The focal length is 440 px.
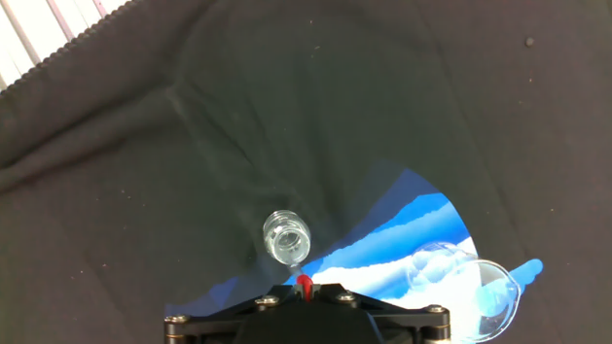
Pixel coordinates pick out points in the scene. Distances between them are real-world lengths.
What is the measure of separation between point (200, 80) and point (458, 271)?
361 mm

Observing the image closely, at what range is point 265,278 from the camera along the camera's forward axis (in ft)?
1.588

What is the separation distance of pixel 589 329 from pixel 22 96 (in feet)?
2.281

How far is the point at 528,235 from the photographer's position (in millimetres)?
522

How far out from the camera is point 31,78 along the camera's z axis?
0.433 metres

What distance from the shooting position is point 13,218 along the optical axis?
0.443 m

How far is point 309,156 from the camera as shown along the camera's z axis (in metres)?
0.479

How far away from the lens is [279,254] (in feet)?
1.336

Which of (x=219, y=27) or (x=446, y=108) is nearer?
(x=219, y=27)

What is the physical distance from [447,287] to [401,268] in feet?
0.201

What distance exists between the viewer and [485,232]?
515mm

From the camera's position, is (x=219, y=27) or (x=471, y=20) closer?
(x=219, y=27)

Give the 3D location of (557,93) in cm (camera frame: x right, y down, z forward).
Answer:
(29.2, -9.1, 51.3)

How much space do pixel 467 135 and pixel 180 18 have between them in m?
0.335

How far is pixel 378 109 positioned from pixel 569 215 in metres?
0.269

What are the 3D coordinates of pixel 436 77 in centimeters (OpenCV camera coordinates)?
(14.6, -10.6, 49.2)

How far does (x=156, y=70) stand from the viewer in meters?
0.448

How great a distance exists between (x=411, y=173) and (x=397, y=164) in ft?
0.063

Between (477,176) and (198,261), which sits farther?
(477,176)

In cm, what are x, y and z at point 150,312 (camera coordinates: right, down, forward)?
(-16.6, 15.0, 46.9)

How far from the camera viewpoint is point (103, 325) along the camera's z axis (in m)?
0.464
